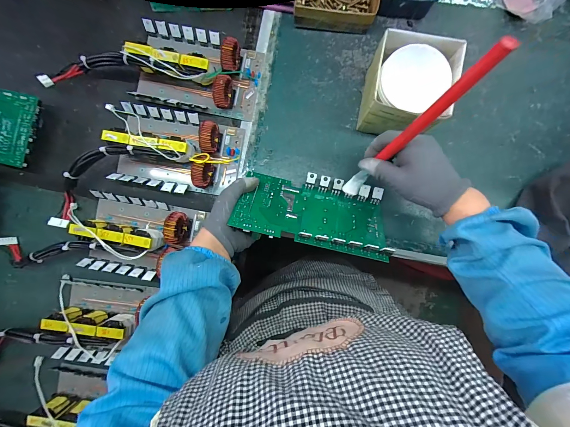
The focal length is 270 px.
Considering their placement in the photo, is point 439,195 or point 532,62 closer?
point 439,195

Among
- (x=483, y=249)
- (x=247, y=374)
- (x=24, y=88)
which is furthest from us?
(x=24, y=88)

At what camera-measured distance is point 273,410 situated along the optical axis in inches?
6.57

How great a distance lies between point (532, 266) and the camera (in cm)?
27.9

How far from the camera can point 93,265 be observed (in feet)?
1.518

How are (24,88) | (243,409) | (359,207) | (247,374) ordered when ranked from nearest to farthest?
(243,409)
(247,374)
(359,207)
(24,88)

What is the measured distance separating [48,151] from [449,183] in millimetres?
662

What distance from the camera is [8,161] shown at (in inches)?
18.80

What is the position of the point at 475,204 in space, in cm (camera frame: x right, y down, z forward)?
(22.5, -1.1, 31.4)

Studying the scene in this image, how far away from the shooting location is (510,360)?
28.4 cm

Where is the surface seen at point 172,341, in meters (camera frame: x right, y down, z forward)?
(-0.118, 0.135, 0.280)

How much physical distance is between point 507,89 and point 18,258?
91.7 cm

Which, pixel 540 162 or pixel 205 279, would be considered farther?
pixel 540 162

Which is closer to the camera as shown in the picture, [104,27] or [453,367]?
[453,367]

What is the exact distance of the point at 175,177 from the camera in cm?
47.7

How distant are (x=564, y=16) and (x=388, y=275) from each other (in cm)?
98.5

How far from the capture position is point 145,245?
1.378 ft

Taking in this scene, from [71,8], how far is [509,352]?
91.0cm

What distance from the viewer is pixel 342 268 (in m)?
0.556

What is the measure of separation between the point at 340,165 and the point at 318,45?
0.726 ft

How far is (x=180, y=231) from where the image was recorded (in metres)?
0.440

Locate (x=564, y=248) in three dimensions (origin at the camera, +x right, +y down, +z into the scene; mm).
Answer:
(429, 54, 409)

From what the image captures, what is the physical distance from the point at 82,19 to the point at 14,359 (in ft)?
2.196
